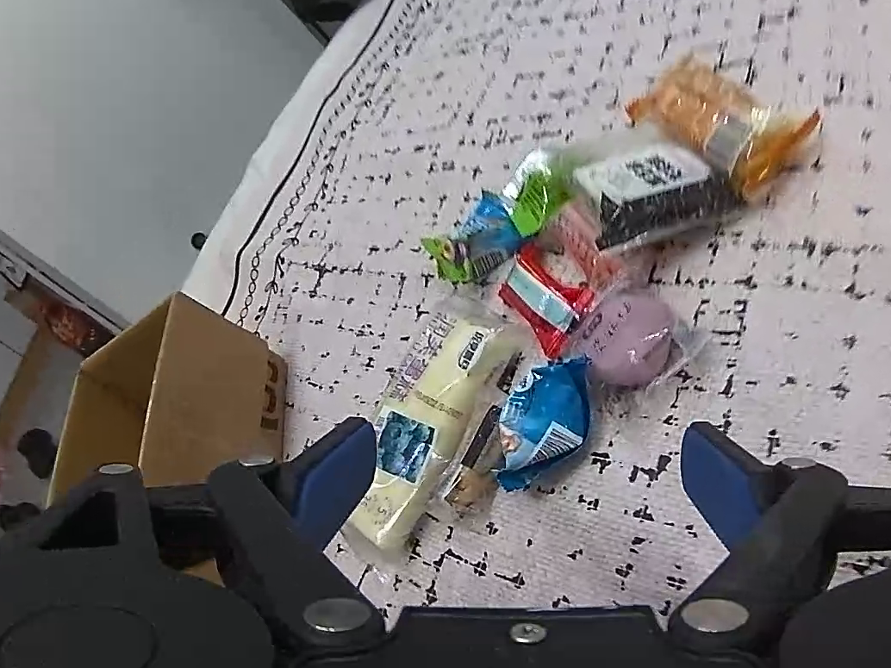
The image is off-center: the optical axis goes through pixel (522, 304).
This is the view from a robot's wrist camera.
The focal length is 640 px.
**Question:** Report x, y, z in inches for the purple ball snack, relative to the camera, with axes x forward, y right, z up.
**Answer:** (9.5, 1.5, -0.9)

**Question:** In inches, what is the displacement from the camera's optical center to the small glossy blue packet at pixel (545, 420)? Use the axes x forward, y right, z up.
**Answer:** (9.3, 0.2, -2.1)

